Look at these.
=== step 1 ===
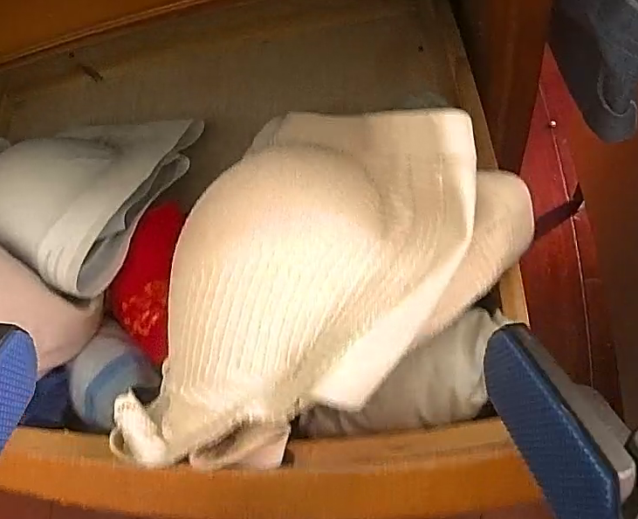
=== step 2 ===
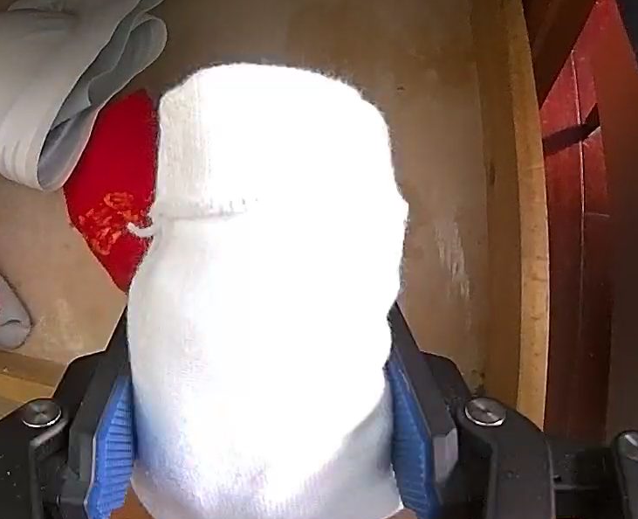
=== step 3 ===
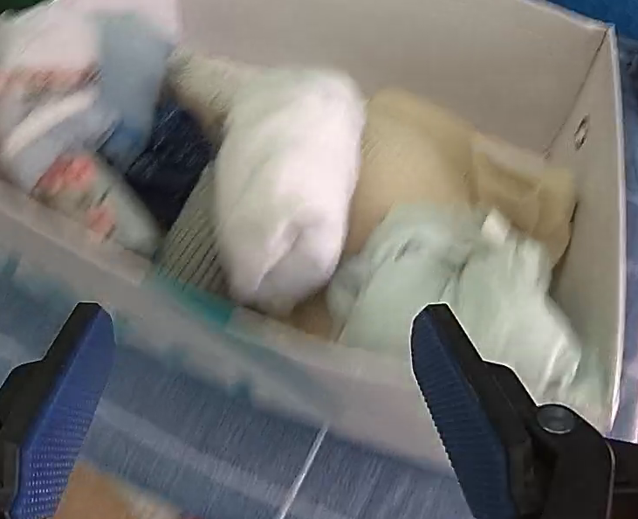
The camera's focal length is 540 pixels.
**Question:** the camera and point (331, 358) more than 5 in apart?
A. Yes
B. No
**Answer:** A

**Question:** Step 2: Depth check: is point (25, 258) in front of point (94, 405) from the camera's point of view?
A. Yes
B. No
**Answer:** B

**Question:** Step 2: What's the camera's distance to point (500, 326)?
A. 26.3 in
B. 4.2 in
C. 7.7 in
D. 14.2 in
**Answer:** C

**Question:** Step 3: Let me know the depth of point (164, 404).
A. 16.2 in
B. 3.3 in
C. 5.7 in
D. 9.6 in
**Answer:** D

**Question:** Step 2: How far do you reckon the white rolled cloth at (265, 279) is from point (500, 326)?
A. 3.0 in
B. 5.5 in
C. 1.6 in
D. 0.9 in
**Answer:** B

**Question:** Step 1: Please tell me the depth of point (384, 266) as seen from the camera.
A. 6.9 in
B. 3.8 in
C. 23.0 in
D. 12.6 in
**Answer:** A

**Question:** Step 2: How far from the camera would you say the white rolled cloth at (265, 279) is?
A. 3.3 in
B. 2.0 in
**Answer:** A

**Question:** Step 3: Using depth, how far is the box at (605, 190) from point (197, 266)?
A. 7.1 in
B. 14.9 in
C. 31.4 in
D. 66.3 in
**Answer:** A

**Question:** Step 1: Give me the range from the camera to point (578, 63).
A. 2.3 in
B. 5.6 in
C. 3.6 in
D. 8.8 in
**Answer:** D

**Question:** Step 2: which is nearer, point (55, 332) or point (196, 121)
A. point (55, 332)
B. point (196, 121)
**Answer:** B

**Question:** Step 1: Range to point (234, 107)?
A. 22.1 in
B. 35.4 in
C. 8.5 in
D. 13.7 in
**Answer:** D

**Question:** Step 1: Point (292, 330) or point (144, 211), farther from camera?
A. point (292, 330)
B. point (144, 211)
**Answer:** B

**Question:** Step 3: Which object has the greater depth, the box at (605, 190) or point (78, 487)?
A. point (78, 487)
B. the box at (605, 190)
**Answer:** A

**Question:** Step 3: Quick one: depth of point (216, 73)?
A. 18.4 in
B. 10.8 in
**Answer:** B

